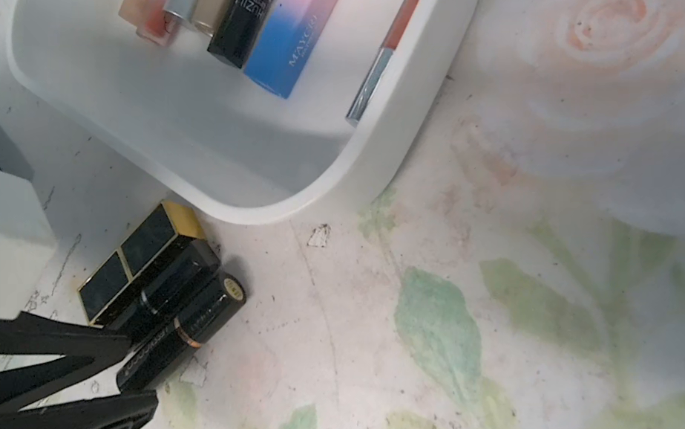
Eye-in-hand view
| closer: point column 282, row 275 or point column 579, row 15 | Point column 579, row 15. |
